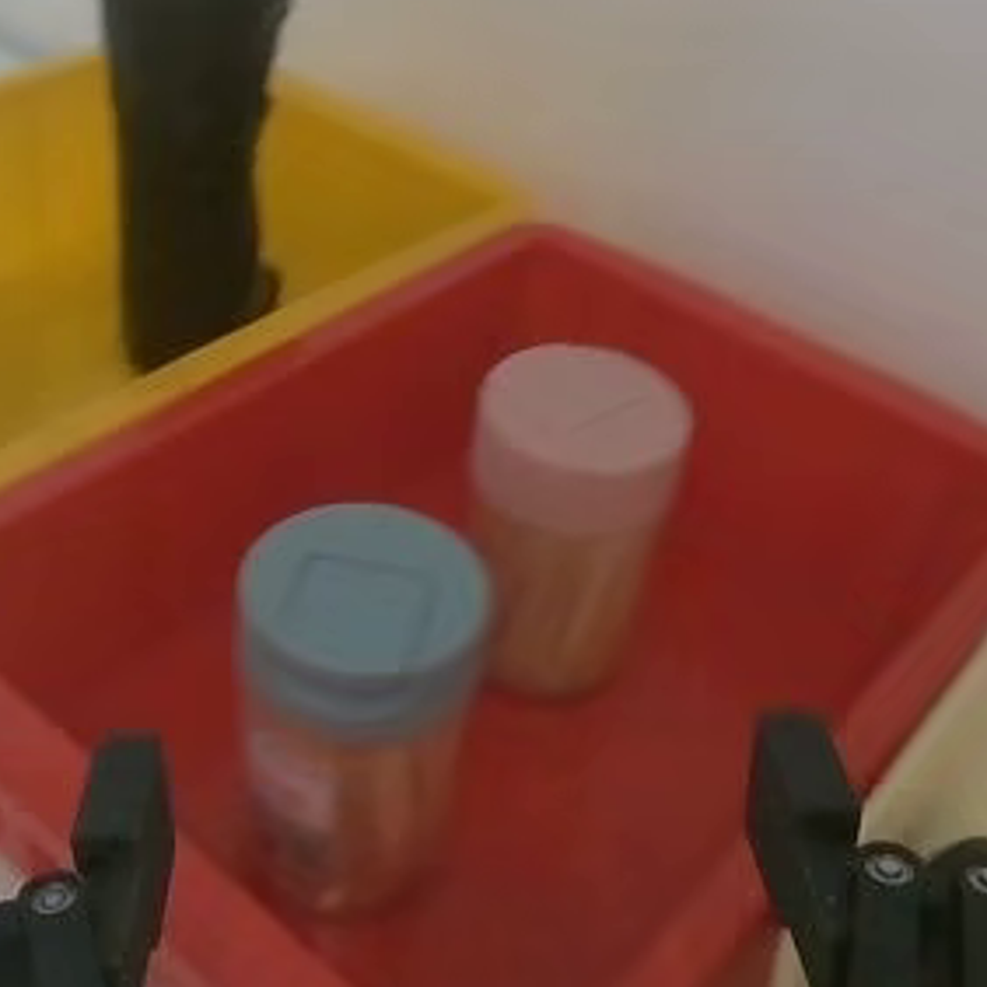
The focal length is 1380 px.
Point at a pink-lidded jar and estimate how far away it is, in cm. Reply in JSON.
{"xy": [582, 425], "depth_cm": 31.7}
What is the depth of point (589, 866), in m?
0.325
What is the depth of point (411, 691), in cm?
25.8
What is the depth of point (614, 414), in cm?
32.1
